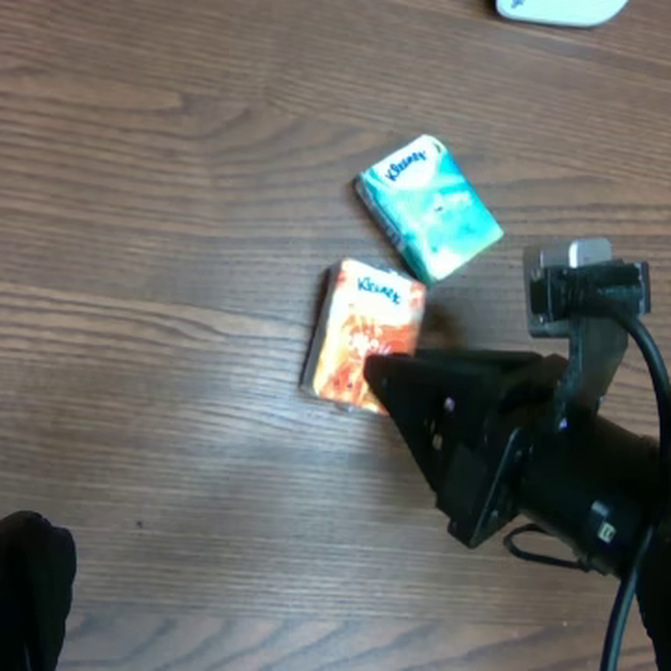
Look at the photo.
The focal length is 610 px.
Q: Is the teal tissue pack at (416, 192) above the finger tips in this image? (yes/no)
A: Yes.
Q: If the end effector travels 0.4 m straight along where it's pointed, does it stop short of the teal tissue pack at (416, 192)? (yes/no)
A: No.
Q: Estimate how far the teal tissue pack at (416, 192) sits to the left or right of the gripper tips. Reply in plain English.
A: The side offset from the fingertips to the teal tissue pack at (416, 192) works out to 4 cm to the right.
